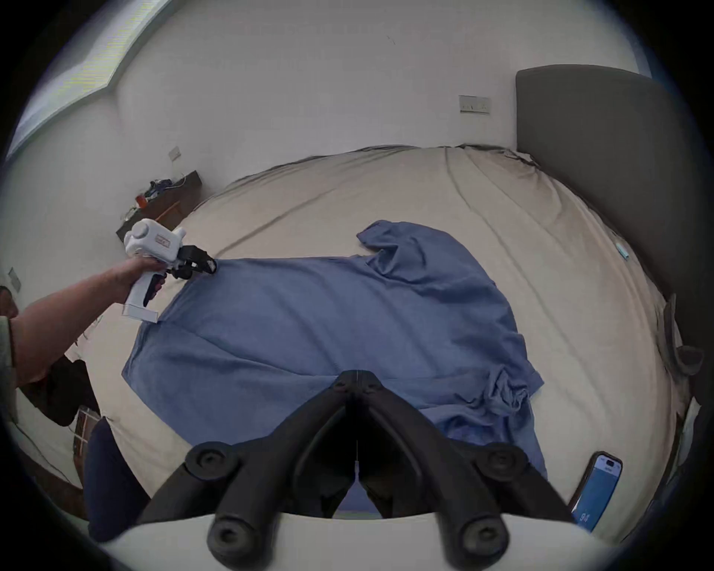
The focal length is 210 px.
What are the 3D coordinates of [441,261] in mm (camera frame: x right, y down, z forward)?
(120, -34, 285)

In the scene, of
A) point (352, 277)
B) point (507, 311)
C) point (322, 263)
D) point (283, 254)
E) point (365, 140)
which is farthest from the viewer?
point (365, 140)

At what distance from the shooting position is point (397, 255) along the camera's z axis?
0.316 meters

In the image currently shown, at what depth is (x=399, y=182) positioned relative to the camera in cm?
59.5

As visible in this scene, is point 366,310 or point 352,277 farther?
point 352,277

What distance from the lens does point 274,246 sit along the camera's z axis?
458mm

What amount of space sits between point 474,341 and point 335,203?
1.581 feet

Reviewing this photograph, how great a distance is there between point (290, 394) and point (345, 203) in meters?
0.477

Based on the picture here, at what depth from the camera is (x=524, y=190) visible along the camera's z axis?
1.530 ft

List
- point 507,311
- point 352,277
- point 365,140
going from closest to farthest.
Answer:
1. point 507,311
2. point 352,277
3. point 365,140

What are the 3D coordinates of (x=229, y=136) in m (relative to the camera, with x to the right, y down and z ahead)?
(-0.879, -1.029, 1.049)

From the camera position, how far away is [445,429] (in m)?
0.162

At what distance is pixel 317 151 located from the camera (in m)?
1.110

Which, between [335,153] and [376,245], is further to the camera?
[335,153]

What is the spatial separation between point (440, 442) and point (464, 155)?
3.517ft

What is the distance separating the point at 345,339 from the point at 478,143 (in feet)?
4.183

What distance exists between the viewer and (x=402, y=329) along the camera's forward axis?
24.9cm

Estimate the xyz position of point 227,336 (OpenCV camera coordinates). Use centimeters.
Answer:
(-20.5, 8.0, 28.7)

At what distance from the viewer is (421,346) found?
0.754ft

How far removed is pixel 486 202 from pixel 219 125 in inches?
64.92

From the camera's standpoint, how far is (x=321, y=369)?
0.753 feet

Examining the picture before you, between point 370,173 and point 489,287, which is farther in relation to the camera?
point 370,173

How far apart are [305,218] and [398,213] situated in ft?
0.784
